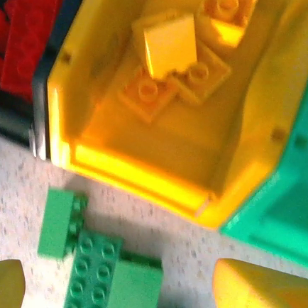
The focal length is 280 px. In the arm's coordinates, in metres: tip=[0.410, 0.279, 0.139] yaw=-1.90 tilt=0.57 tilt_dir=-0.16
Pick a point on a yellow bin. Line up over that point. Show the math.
Yellow bin: pixel (120, 164)
Going straight down, the gripper lands at: (134, 231)
Gap right in the picture ≈ -0.006 m
Gap up in the picture ≈ 0.046 m
Picture right, in the arm's axes = (cos(yaw), sin(yaw)) = (cos(-1.90), sin(-1.90)) = (-0.323, -0.946)
Picture up, in the arm's axes = (-sin(yaw), cos(yaw)) = (0.946, -0.323)
Move = gap right × picture right + gap up × picture up = -0.006 × (-0.323, -0.946) + 0.046 × (0.946, -0.323) = (0.045, -0.009) m
New position = tip + move = (0.410, 0.279) + (0.045, -0.009) = (0.455, 0.270) m
Length of the move = √(0.045² + (-0.009)²) = 0.046 m
Already lined up (within 0.02 m)? 0.046 ≥ 0.02, so no
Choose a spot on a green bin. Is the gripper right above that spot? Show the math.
Green bin: pixel (304, 203)
Going straight down, the gripper lands at: (134, 231)
Gap right in the picture ≈ 0.123 m
Gap up in the picture ≈ 0.021 m
Picture right, in the arm's axes = (cos(yaw), sin(yaw)) = (cos(-1.90), sin(-1.90)) = (-0.323, -0.946)
Picture up, in the arm's axes = (-sin(yaw), cos(yaw)) = (0.946, -0.323)
Move = gap right × picture right + gap up × picture up = 0.123 × (-0.323, -0.946) + 0.021 × (0.946, -0.323) = (-0.020, -0.123) m
New position = tip + move = (0.410, 0.279) + (-0.020, -0.123) = (0.390, 0.156) m
Length of the move = √((-0.020)² + (-0.123)²) = 0.125 m
Lined up (within 0.02 m)? 0.125 ≥ 0.02, so no
